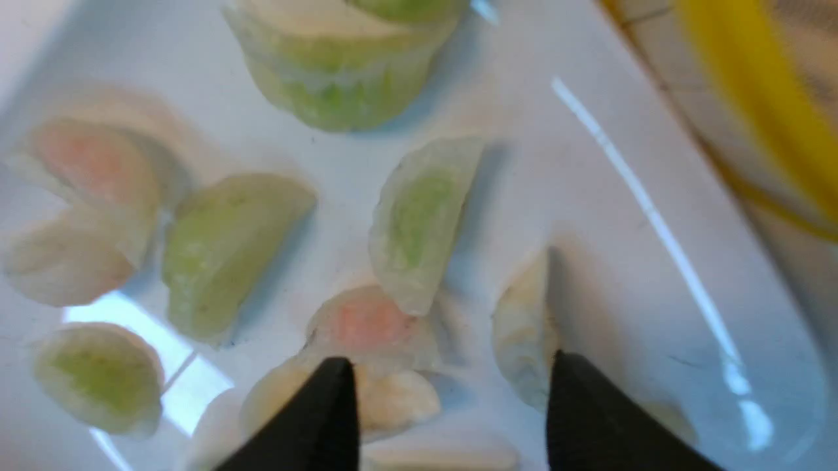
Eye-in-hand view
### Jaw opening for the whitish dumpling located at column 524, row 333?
roughly 2 cm

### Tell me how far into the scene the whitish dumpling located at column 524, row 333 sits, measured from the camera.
roughly 18 cm

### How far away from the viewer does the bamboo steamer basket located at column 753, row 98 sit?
roughly 11 cm

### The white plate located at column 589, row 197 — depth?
roughly 17 cm

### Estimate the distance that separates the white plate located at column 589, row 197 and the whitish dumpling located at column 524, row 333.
roughly 5 cm

